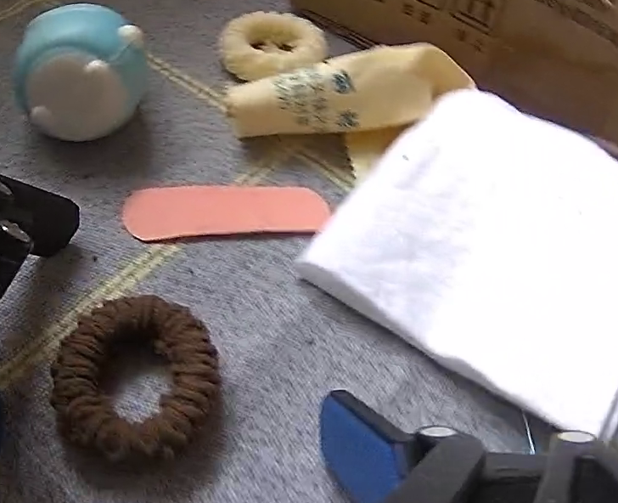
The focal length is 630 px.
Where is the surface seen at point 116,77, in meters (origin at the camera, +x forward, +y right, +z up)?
(0.185, -0.059, 0.055)

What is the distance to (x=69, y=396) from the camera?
0.459 feet

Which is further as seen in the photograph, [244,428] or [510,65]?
[510,65]

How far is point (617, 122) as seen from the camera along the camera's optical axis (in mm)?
232

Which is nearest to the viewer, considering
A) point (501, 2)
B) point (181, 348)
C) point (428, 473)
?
point (428, 473)

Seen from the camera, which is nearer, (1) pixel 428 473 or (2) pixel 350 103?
(1) pixel 428 473

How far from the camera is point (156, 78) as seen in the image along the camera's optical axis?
23.9 centimetres

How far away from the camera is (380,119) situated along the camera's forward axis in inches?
8.70

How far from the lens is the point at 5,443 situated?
0.141m

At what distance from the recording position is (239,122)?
0.695 feet

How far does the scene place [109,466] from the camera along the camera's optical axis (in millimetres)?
144

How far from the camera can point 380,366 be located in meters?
0.181

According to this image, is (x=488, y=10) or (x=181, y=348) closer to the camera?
(x=181, y=348)

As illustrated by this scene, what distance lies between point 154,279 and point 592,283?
13.3 cm

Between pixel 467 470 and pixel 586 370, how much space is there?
98mm

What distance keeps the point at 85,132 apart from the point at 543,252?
152 mm

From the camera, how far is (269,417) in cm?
16.4

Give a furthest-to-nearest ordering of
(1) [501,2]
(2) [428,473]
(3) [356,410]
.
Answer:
1. (1) [501,2]
2. (3) [356,410]
3. (2) [428,473]

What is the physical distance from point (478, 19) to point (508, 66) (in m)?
0.023

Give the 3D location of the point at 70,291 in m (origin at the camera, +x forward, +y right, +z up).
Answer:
(0.173, -0.069, -0.012)

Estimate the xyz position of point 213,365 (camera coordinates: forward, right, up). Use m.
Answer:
(0.152, -0.023, -0.028)

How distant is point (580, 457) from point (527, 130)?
5.77 inches

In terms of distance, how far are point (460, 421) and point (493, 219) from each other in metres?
0.063
